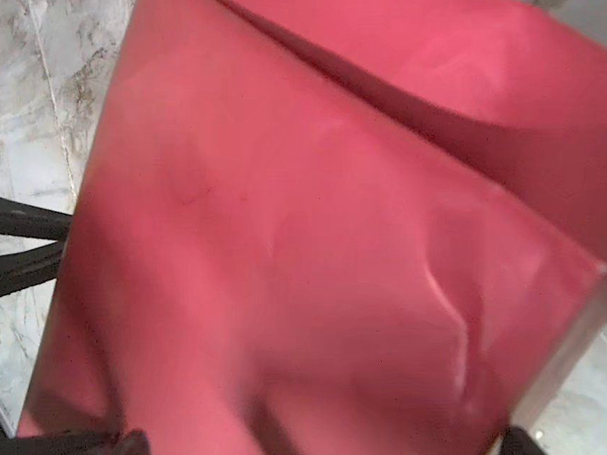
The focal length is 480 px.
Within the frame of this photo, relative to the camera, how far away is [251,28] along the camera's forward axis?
0.313 feet

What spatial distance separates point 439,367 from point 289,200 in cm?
3.8

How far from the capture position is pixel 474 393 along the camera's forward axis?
0.071 meters

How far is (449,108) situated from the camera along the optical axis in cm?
7.1

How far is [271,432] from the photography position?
4.03 inches

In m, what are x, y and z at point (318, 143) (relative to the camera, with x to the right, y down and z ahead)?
(0.003, -0.014, 0.085)

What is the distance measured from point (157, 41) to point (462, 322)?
0.308 ft

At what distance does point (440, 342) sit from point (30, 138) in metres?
0.355

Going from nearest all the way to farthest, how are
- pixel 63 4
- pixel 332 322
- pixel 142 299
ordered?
1. pixel 332 322
2. pixel 142 299
3. pixel 63 4

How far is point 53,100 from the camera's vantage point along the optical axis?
32.3 cm

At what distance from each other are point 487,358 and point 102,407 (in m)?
0.122

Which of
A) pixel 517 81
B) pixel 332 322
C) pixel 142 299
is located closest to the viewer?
pixel 517 81

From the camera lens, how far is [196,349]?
0.117 meters

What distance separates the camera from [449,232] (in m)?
0.070

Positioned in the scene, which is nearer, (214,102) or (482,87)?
(482,87)

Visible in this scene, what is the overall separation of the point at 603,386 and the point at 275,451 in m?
0.094

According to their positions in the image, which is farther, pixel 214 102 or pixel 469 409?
pixel 214 102

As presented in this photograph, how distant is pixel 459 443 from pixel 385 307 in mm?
21

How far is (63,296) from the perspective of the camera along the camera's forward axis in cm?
16.2

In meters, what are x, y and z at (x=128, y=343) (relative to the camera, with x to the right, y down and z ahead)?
(-0.048, 0.029, 0.138)

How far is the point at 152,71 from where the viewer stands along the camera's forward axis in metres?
0.119

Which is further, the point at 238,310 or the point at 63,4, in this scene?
the point at 63,4

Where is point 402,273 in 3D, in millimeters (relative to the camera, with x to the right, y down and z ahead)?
(16, 6, 76)
